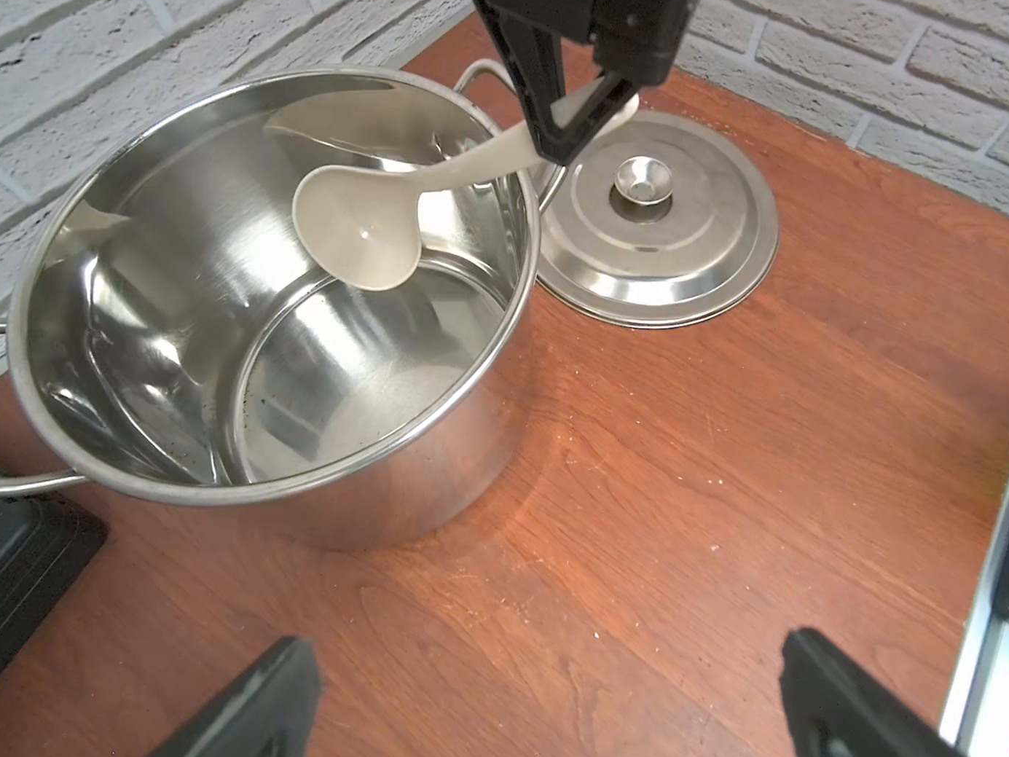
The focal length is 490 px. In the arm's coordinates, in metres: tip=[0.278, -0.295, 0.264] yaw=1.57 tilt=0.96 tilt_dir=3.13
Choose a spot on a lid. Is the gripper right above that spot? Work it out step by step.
Lid: pixel (658, 245)
Where the gripper would land: (547, 648)
Error right in the image ~ 0.099 m
Error up in the image ~ 0.299 m
Image right, in the arm's axes = (cos(yaw), sin(yaw)) = (cos(1.57), sin(1.57)) = (0.001, 1.000)
Image up, in the arm's axes = (-sin(yaw), cos(yaw)) = (-1.000, 0.001)
Move = error right * image right + error up * image up = 0.099 * (0.001, 1.000) + 0.299 * (-1.000, 0.001) = (-0.299, 0.099) m
Target = tip + move = (0.278, -0.295) + (-0.299, 0.099) = (-0.021, -0.196) m
Length of the move = sqrt((-0.299)**2 + 0.099**2) = 0.315 m
Lined up (within 0.02 m)? 0.315 >= 0.02, so no
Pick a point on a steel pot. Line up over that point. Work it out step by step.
Steel pot: pixel (220, 379)
Where the gripper would land: (547, 648)
Error right in the image ~ -0.245 m
Error up in the image ~ 0.167 m
Image right, in the arm's axes = (cos(yaw), sin(yaw)) = (cos(1.57), sin(1.57)) = (0.001, 1.000)
Image up, in the arm's axes = (-sin(yaw), cos(yaw)) = (-1.000, 0.001)
Move = error right * image right + error up * image up = -0.245 * (0.001, 1.000) + 0.167 * (-1.000, 0.001) = (-0.167, -0.245) m
Target = tip + move = (0.278, -0.295) + (-0.167, -0.245) = (0.111, -0.540) m
Length of the move = sqrt((-0.167)**2 + (-0.245)**2) = 0.297 m
Lined up already (within 0.02 m)? 0.297 >= 0.02, so no
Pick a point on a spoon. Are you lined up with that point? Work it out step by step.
Spoon: pixel (352, 206)
Where the gripper would land: (547, 648)
Error right in the image ~ -0.115 m
Error up in the image ~ 0.213 m
Image right, in the arm's axes = (cos(yaw), sin(yaw)) = (cos(1.57), sin(1.57)) = (0.001, 1.000)
Image up, in the arm's axes = (-sin(yaw), cos(yaw)) = (-1.000, 0.001)
Move = error right * image right + error up * image up = -0.115 * (0.001, 1.000) + 0.213 * (-1.000, 0.001) = (-0.213, -0.115) m
Target = tip + move = (0.278, -0.295) + (-0.213, -0.115) = (0.065, -0.410) m
Length of the move = sqrt((-0.213)**2 + (-0.115)**2) = 0.242 m
Lined up (within 0.02 m)? 0.242 >= 0.02, so no
